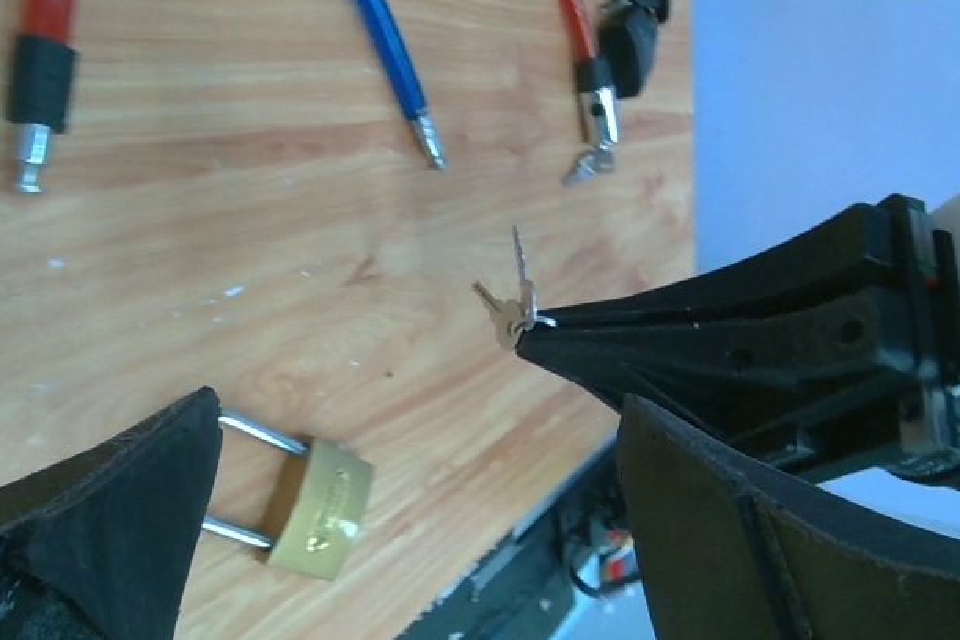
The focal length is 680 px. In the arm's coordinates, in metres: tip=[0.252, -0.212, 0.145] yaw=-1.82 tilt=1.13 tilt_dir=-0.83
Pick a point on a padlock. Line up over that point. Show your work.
Padlock: pixel (316, 507)
Spot straight below the gripper: (118, 360)
Error right in the picture ≈ 0.083 m
Error up in the picture ≈ -0.069 m
Picture right, in the arm's axes = (cos(yaw), sin(yaw)) = (cos(-1.82), sin(-1.82)) = (-0.247, -0.969)
Picture up, in the arm's axes = (-sin(yaw), cos(yaw)) = (0.969, -0.247)
Move = error right × picture right + error up × picture up = 0.083 × (-0.247, -0.969) + (-0.069) × (0.969, -0.247) = (-0.087, -0.063) m
New position = tip + move = (0.252, -0.212) + (-0.087, -0.063) = (0.165, -0.275) m
Distance to move = √((-0.087)² + (-0.063)²) = 0.107 m
Already lined up (within 0.02 m)? 0.107 ≥ 0.02, so no
